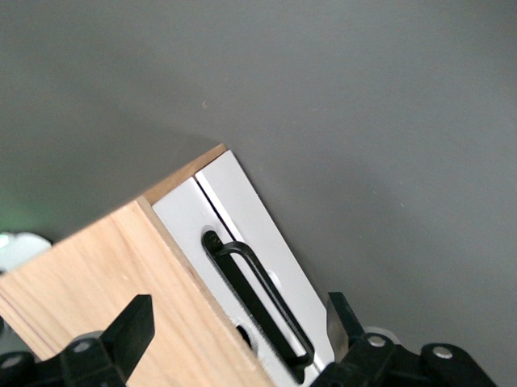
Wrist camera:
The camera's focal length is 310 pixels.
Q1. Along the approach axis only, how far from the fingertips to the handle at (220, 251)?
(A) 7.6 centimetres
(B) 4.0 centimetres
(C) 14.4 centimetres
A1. (C) 14.4 centimetres

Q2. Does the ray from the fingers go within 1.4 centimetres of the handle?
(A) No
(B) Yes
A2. (A) No

